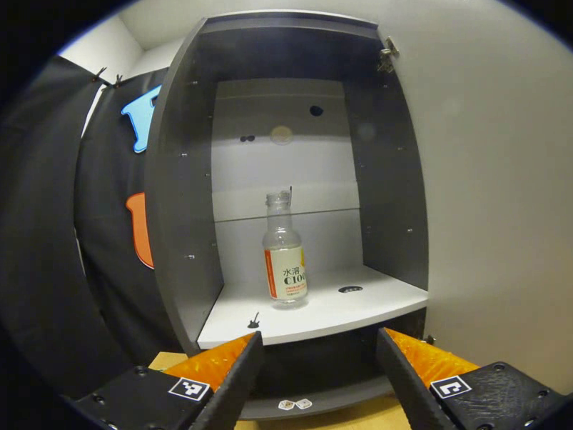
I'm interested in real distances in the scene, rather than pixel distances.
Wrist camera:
spatial distance the spot at 387,352 to the spot at 208,361 - 0.103 metres
3D dist the spot at 271,241 to the spot at 215,215 - 0.255 metres
farther from viewpoint the spot at 344,218 vs the spot at 387,352 - the spot at 344,218
range to the spot at 215,215 - 0.593 metres
